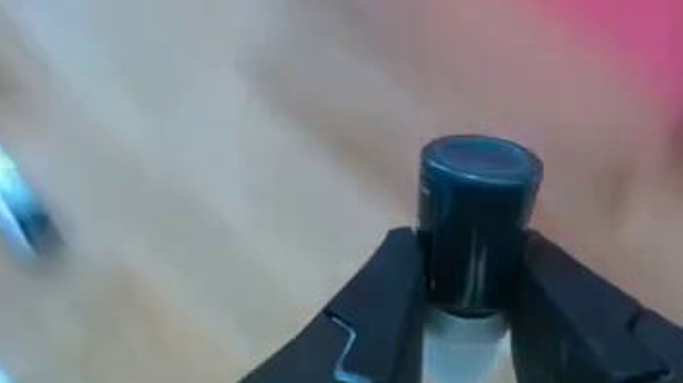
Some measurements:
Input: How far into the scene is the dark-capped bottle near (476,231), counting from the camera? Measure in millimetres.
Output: Around 89 millimetres.
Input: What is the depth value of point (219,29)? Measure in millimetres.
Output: Around 264 millimetres.
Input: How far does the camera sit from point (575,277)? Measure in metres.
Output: Around 0.084 metres.
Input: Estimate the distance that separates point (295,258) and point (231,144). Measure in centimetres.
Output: Around 5.3 centimetres.
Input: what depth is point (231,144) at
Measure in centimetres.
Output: Around 25.6 centimetres.
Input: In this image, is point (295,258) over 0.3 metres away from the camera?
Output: No.
